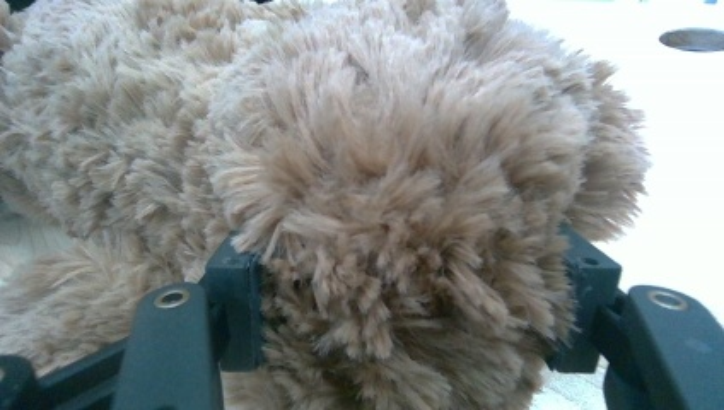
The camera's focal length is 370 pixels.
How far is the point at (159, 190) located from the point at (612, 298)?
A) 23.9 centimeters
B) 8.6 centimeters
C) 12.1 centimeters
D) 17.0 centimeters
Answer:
C
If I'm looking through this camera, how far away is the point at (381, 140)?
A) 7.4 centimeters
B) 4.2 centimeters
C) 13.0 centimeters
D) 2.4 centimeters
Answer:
A
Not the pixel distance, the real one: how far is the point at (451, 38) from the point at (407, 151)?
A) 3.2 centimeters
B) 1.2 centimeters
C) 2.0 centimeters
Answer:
A
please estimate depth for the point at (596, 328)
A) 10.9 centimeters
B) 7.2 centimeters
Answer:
B
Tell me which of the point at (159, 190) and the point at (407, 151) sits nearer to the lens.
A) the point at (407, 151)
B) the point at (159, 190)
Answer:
A
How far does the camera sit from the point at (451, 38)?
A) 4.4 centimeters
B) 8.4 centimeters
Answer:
B
